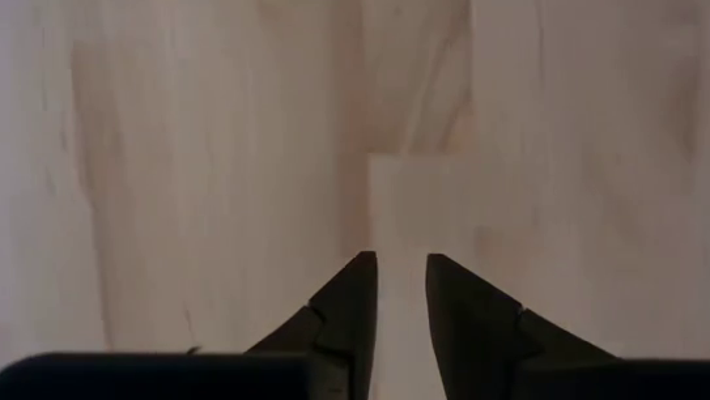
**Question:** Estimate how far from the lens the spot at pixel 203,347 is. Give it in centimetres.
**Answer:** Around 21.2 centimetres.

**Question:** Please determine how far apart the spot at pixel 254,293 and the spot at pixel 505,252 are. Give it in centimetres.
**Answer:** approx 11.9 centimetres

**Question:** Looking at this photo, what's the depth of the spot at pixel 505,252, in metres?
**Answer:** The camera is 0.187 metres from the spot at pixel 505,252.

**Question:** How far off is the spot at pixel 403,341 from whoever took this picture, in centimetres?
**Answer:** Somewhere near 19.8 centimetres.

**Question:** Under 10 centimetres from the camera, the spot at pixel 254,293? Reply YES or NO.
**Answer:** NO

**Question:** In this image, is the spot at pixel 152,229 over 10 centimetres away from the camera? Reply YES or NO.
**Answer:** YES

